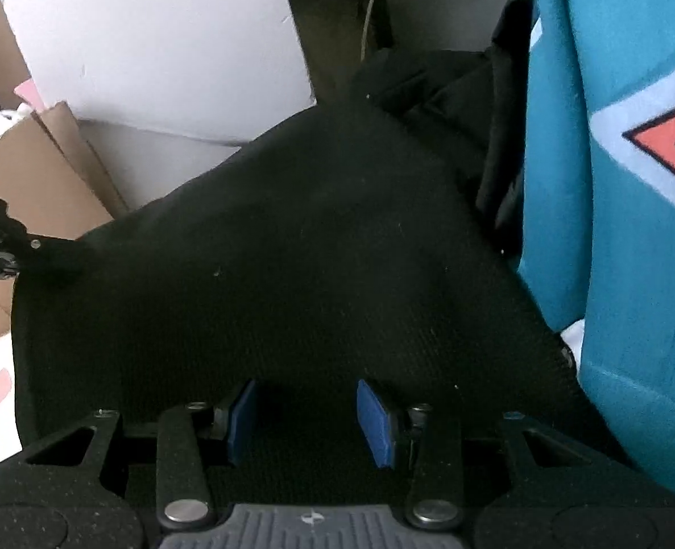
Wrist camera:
From the lens, the surface at (71,98) is about 30.6 cm away.
From the lens, the surface at (419,171) is about 23.2 cm away.
From the lens, the surface at (221,99) is about 33.9 cm away.
From the lens, the surface at (24,10) is about 24.2 cm away.
From the lens, the surface at (645,170) is about 9.3 cm away.
From the lens, the surface at (90,219) is about 35.3 cm away.
